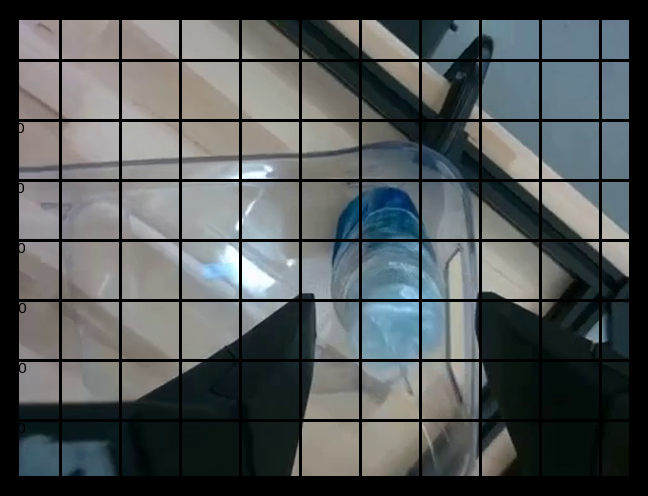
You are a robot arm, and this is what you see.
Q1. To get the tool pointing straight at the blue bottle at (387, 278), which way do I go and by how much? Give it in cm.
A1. 0.4cm to the left / 0.7cm up

